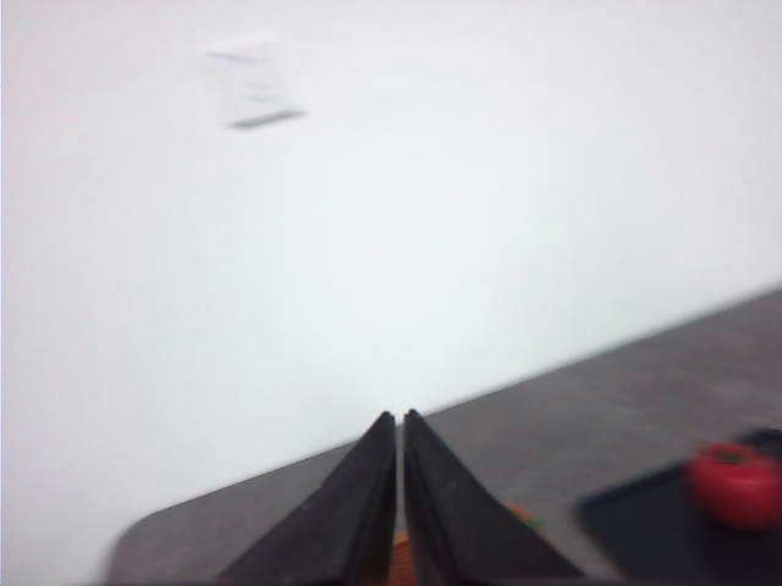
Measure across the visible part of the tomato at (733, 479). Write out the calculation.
Real size ~ 7.9 cm
Opposite edges: (733, 442), (733, 526)
Size in the image = 526 - 442 = 84 px
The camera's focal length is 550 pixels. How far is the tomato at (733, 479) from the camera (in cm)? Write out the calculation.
Depth = focal length * real size / size in the image = 550 * 7.9 / 84 = 51.7 cm
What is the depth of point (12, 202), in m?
0.638
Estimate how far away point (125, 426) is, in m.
0.723
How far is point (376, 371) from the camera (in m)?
0.810
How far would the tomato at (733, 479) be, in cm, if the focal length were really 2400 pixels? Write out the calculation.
Depth = focal length * real size / size in the image = 2400 * 7.9 / 84 = 225.7 cm
